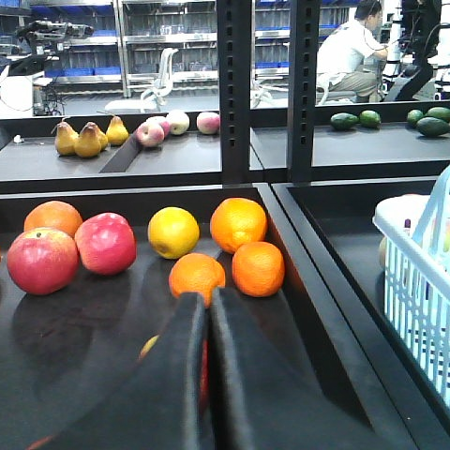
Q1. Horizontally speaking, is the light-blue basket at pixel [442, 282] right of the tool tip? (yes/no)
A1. yes

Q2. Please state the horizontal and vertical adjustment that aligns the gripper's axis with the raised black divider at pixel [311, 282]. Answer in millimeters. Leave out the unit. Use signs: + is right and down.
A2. 130, 213

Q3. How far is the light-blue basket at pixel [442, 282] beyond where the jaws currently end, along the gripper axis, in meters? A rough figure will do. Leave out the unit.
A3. 0.23

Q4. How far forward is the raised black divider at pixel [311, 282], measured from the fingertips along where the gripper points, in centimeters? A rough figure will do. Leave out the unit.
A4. 37

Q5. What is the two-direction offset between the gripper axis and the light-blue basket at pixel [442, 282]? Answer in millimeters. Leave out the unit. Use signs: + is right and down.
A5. 197, 127

